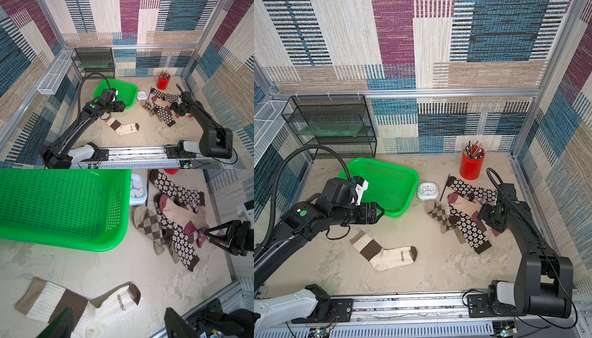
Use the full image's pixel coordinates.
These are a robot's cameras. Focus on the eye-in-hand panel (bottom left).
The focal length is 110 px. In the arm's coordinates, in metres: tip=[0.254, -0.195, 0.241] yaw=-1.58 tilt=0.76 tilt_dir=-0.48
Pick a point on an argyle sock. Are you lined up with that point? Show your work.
Argyle sock: pixel (152, 225)
Spot straight below the gripper: (89, 286)
Offset right in the image ≈ 0.191 m
Offset up in the image ≈ 0.175 m
Image right, in the arm's axes = (cos(yaw), sin(yaw)) = (cos(-1.58), sin(-1.58)) = (-0.009, -1.000)
Image up, in the arm's axes = (-sin(yaw), cos(yaw)) = (1.000, -0.009)
Move = offset right × image right + offset up × image up = 0.191 × (-0.009, -1.000) + 0.175 × (1.000, -0.009) = (0.173, -0.193) m
Goal = tip + move = (0.254, -0.195) + (0.173, -0.193) = (0.427, -0.388) m
Length of the move = √(0.173² + (-0.193)²) = 0.259 m
Lined up (within 0.02 m)? 0.259 ≥ 0.02, so no
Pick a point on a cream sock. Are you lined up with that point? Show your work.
Cream sock: pixel (79, 305)
Spot straight below the gripper: (89, 286)
Offset right in the image ≈ -0.021 m
Offset up in the image ≈ -0.041 m
Image right, in the arm's axes = (cos(yaw), sin(yaw)) = (cos(-1.58), sin(-1.58)) = (-0.009, -1.000)
Image up, in the arm's axes = (-sin(yaw), cos(yaw)) = (1.000, -0.009)
Move = offset right × image right + offset up × image up = -0.021 × (-0.009, -1.000) + (-0.041) × (1.000, -0.009) = (-0.041, 0.021) m
Goal = tip + move = (0.254, -0.195) + (-0.041, 0.021) = (0.213, -0.174) m
Length of the move = √((-0.041)² + 0.021²) = 0.046 m
Lined up (within 0.02 m)? 0.046 ≥ 0.02, so no
